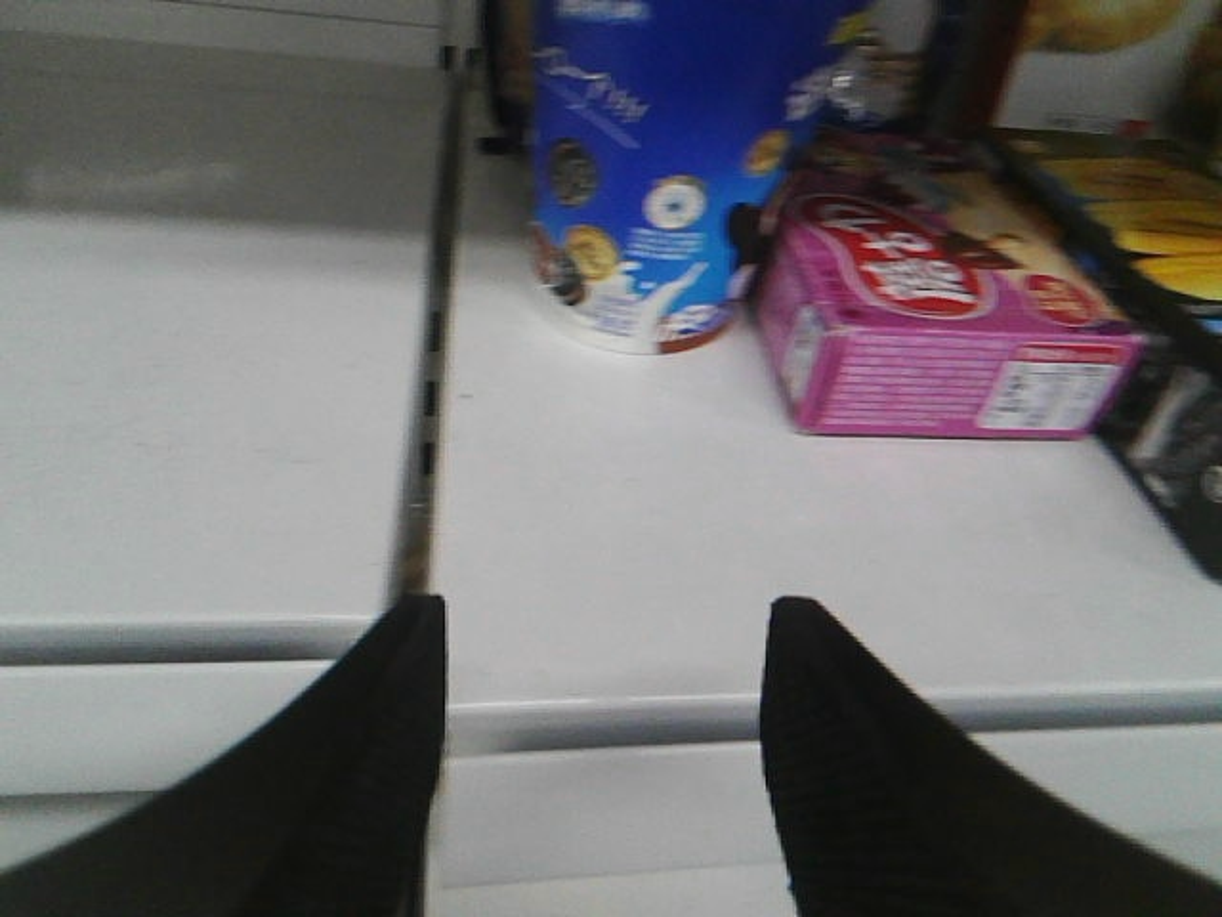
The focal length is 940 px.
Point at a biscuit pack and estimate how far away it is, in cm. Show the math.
Position in the image: (923, 310)
Edges: (763, 280), (1101, 292)
Span in pixels = sqrt((1101 - 763)^2 + (292 - 280)^2) = 338 px
Real span: about 9.4 cm
Distance = focal length * real span / span in pixels = 940 * 9.4 / 338 = 26.1 cm
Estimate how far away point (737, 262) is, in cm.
26.9
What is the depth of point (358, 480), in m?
0.225
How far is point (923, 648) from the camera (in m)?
0.202
